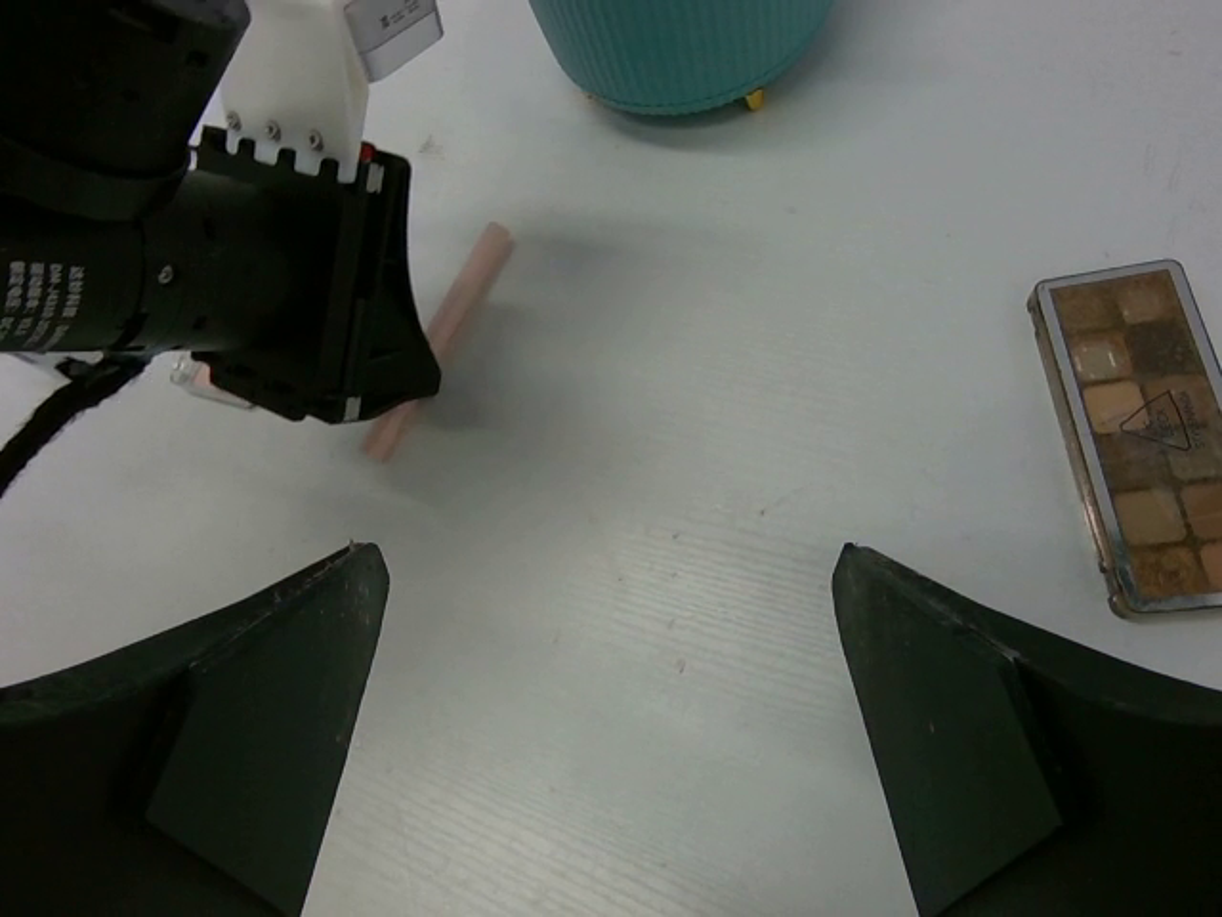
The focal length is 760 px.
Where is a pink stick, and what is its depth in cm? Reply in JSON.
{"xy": [468, 287], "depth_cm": 37.3}
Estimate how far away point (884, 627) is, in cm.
12.0
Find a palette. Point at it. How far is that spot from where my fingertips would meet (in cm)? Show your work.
Where the fingertips would meet: pixel (604, 561), depth: about 14.9 cm
Palette: pixel (1144, 436), depth: about 26.6 cm
Ahead = object depth - fingertip depth = 26.6 - 14.9 = 11.7 cm
Right of the fingertips: about 19.3 cm
Down from the fingertips: about -2.8 cm
Distance = sqrt(ahead^2 + right^2 + down^2) = sqrt(11.7^2 + 19.3^2 + (-2.8)^2) = 22.7 cm
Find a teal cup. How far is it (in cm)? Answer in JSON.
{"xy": [673, 46], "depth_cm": 31.4}
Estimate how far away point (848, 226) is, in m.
0.331
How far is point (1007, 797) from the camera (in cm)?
8.3
